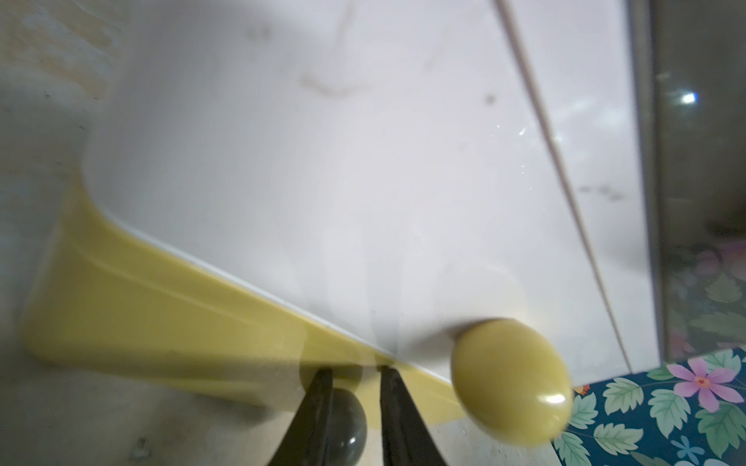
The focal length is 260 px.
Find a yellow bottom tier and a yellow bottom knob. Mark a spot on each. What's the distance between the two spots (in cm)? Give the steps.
Yellow bottom tier: pixel (226, 352), depth ≈ 7.1 cm
Yellow bottom knob: pixel (509, 371), depth ≈ 6.1 cm
Gap across the image ≈ 7.1 cm
Depth gap = 7.1 - 6.1 = 1.0 cm
Straight-line distance = √(gap across the image² + depth gap²) = √(7.1² + 1.0²) = 7.2 cm
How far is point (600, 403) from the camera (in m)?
0.504
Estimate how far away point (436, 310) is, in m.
0.065
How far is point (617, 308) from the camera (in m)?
0.070
